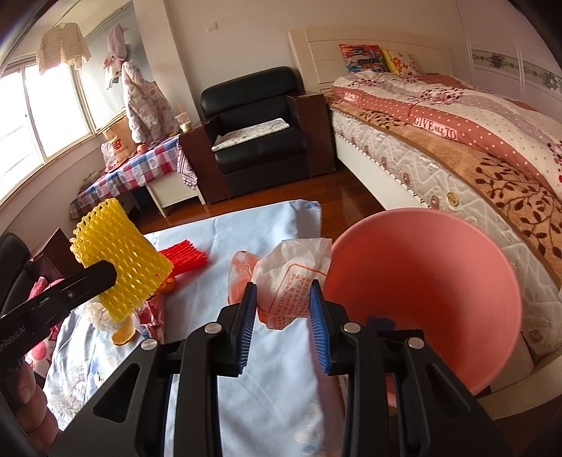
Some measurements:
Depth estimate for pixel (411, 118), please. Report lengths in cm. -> Approximately 54.3 centimetres
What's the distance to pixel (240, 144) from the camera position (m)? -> Approximately 1.200 metres
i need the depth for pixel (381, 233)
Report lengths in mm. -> Approximately 248 millimetres
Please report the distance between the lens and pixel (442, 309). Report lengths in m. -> Approximately 0.254 metres
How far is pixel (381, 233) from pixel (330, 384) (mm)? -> Approximately 181 millimetres
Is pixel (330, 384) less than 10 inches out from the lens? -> Yes
